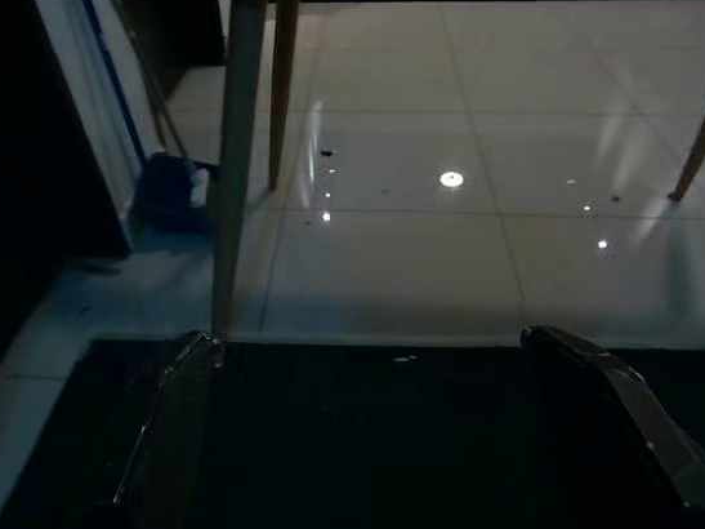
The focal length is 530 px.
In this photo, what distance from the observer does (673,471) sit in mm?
68

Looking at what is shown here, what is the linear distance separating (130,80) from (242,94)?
66.6 cm

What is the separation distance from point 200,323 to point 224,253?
0.953ft

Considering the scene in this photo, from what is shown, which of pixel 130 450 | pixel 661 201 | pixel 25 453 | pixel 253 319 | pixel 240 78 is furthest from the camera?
pixel 661 201

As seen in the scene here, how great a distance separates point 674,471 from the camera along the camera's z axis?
0.068m

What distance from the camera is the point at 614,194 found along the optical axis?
1445 mm

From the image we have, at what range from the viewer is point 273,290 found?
119.3 cm

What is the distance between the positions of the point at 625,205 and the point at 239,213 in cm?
105.5

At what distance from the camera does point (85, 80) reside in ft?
3.517

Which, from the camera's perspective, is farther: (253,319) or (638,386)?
(253,319)

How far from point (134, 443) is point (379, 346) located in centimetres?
101.5

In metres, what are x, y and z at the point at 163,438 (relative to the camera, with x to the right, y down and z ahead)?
(-0.028, 0.026, 0.078)

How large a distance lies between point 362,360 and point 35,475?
614 millimetres

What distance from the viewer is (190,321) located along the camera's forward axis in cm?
112.6

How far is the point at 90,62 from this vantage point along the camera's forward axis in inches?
43.11

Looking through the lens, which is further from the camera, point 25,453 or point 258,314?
point 258,314

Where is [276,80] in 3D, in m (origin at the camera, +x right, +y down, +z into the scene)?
(-0.174, -0.420, 1.213)

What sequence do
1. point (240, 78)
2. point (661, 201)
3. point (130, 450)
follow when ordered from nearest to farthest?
point (130, 450) → point (240, 78) → point (661, 201)

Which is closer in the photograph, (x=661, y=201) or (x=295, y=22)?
(x=295, y=22)

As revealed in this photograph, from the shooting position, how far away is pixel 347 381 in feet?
3.312

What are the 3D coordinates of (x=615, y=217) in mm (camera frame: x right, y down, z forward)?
(670, -120, 1375)

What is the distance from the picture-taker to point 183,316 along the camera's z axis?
1136mm

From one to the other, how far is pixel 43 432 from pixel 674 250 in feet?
4.636
